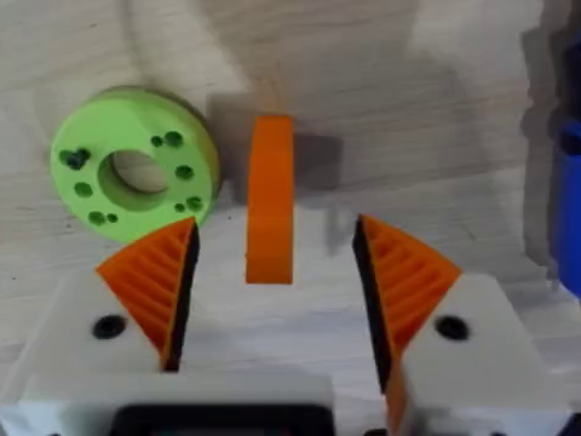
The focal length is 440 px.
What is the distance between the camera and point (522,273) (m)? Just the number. 0.295
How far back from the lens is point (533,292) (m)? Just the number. 0.304
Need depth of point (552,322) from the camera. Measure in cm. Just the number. 31.9
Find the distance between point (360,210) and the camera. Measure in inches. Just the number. 10.5
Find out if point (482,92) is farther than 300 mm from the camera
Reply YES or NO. NO.
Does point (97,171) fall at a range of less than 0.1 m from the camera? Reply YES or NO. NO.
